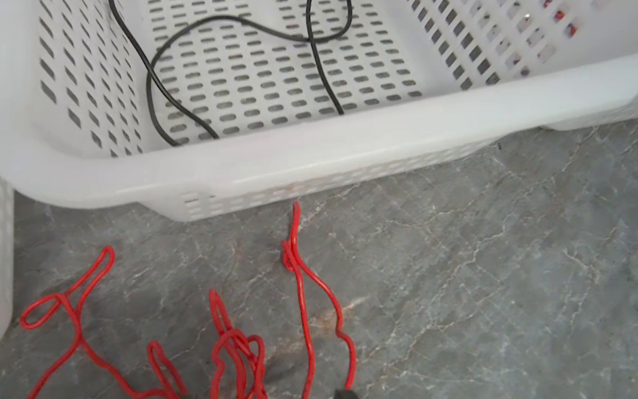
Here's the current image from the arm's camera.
**Quick one: depth of the spot at (99, 78)? In cm, please. Tell me briefly.**
Estimated at 16.1 cm.

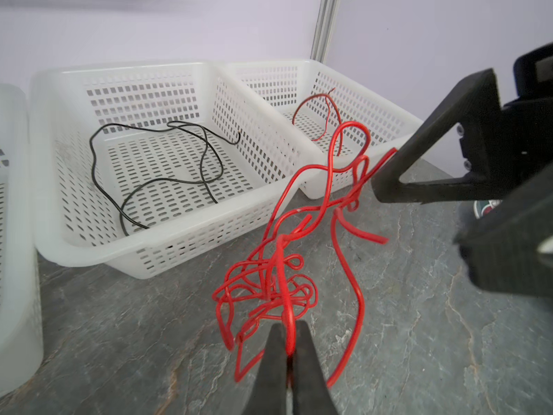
**Quick one: depth of the spot at (543, 344)? In cm, please. Tell me briefly.**
Estimated at 27.1 cm.

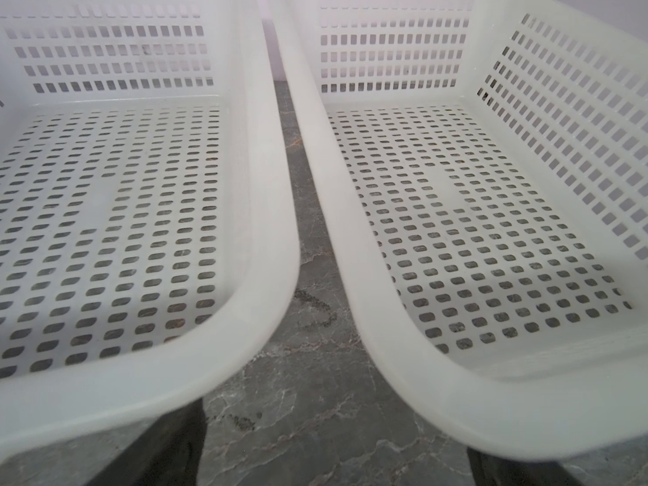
**Quick one: depth of the spot at (146, 84)? In cm, please. Tell me briefly.**
Estimated at 30.6 cm.

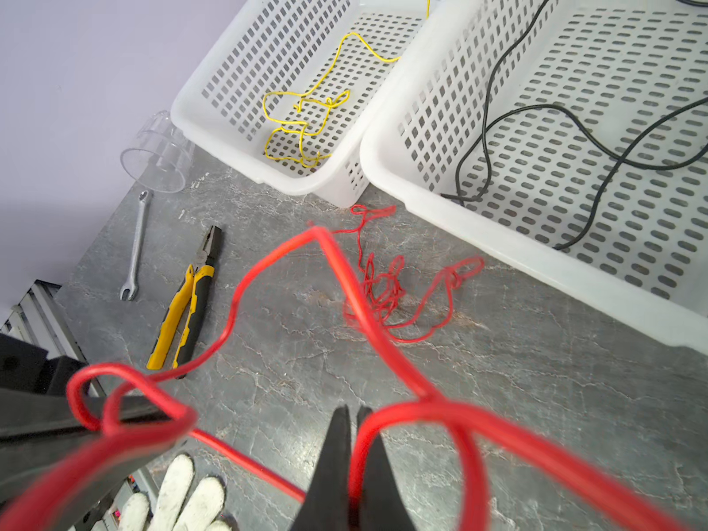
**Quick one: depth of the spot at (334, 397)? In cm, please. Tell me briefly.**
Estimated at 27.6 cm.

